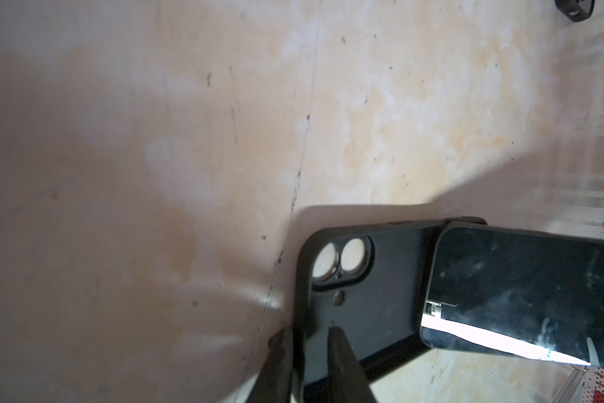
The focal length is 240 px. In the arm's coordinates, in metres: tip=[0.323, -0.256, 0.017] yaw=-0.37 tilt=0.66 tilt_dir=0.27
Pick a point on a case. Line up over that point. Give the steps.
Case: at (370, 291)
Where the gripper would land: (305, 341)
Gap right in the picture ≈ 0.038 m
Gap up in the picture ≈ 0.010 m
Picture right, in the arm's axes = (cos(yaw), sin(yaw)) = (cos(-0.37), sin(-0.37)) = (0.932, -0.362)
Picture up, in the arm's axes = (-sin(yaw), cos(yaw)) = (0.362, 0.932)
Move = gap right × picture right + gap up × picture up = 0.038 × (0.932, -0.362) + 0.010 × (0.362, 0.932) = (0.039, -0.004) m
Target = tip + move = (0.323, -0.256) + (0.039, -0.004) = (0.362, -0.260) m
Length of the move = √(0.039² + (-0.004)²) = 0.039 m
Lined up before the move (within 0.02 m)? 0.039 ≥ 0.02, so no
